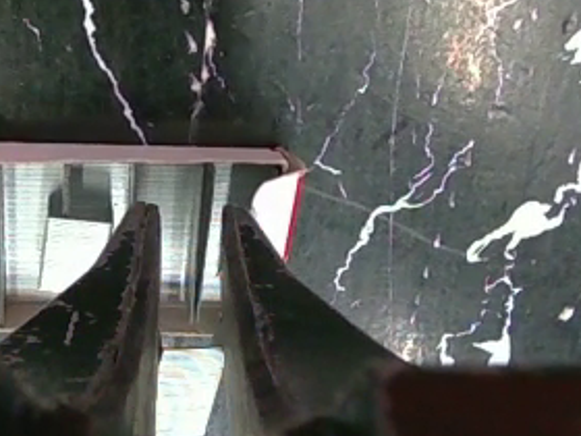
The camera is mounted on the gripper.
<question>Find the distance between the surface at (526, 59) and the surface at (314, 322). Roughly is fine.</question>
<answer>94 millimetres</answer>
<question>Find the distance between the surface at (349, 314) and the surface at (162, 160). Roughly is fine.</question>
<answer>60 millimetres</answer>
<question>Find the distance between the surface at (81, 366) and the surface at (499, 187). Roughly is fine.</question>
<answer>122 millimetres</answer>
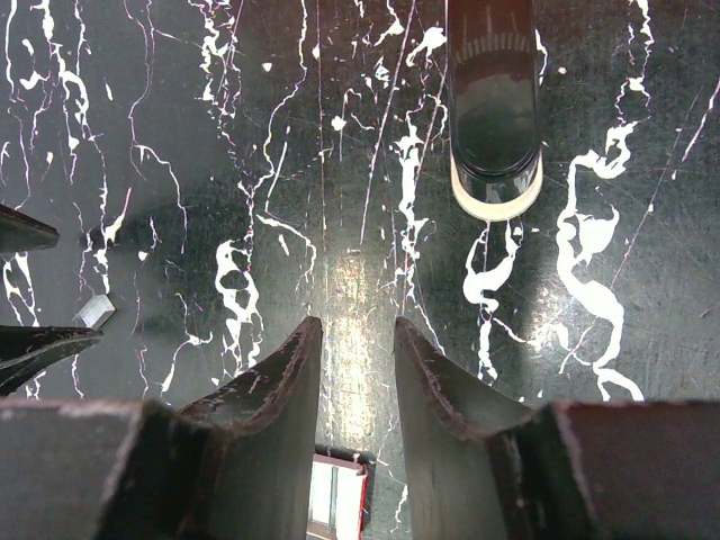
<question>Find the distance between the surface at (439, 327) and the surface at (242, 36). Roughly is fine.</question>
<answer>176 millimetres</answer>
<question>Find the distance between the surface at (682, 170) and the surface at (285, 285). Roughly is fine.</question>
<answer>180 millimetres</answer>
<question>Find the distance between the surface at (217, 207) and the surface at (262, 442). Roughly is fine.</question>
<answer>195 millimetres</answer>
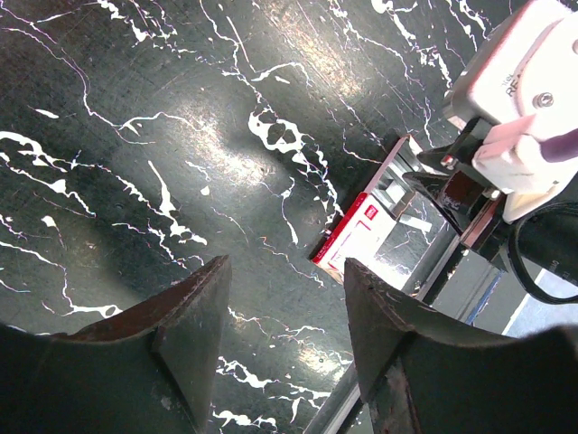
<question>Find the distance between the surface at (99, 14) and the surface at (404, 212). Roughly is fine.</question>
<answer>255 millimetres</answer>
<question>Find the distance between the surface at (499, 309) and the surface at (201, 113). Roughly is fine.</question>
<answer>367 millimetres</answer>
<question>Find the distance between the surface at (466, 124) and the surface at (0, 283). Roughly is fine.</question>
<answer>246 millimetres</answer>
